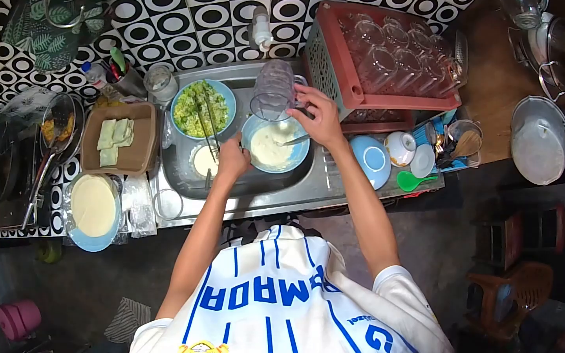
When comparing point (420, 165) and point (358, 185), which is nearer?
point (358, 185)

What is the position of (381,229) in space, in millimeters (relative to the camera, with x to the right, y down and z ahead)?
(189, 98, 423)

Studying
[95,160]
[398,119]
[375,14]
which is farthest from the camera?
[398,119]

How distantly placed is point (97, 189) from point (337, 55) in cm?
80.2

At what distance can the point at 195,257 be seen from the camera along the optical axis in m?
0.415

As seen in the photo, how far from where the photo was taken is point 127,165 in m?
0.660

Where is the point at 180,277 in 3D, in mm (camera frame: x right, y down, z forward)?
(-184, 185, 384)

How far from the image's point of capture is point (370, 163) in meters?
0.684

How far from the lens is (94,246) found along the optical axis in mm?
593

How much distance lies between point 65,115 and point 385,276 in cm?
102.2

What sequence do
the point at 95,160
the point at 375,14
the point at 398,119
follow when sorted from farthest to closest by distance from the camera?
the point at 398,119 → the point at 95,160 → the point at 375,14

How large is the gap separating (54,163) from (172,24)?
2.028ft

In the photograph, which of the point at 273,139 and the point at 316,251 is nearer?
the point at 316,251

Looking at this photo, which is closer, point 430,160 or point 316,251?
point 316,251

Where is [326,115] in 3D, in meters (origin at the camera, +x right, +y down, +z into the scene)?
(0.091, -0.126, 0.481)

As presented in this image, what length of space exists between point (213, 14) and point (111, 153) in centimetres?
52.8

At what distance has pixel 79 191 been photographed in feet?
2.005

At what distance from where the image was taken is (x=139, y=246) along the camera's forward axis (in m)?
1.365

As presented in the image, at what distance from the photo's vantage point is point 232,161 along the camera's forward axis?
514 millimetres

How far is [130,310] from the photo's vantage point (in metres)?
1.253

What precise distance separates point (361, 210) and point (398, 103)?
276 mm

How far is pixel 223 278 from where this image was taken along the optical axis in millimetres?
369

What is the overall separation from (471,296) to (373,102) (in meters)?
2.614
